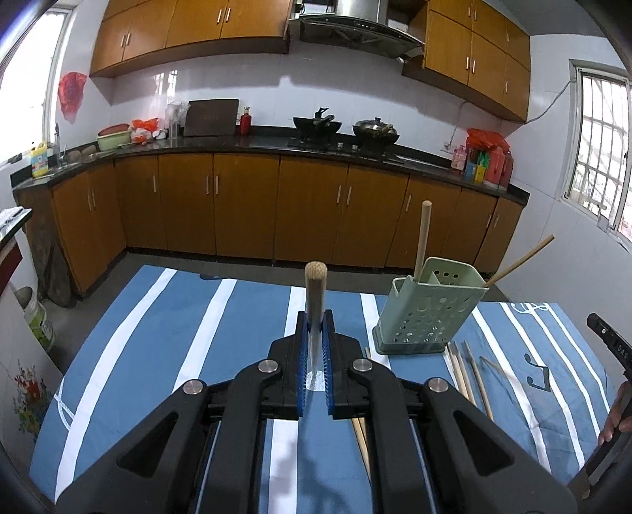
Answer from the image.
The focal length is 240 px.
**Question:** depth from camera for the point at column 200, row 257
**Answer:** about 62.4 in

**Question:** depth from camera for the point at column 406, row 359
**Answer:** about 13.5 in

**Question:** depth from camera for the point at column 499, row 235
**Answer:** about 62.7 in

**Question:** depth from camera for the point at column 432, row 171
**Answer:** about 56.7 in

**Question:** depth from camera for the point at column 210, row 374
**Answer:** about 10.8 in

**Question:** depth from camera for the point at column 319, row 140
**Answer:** about 56.8 in

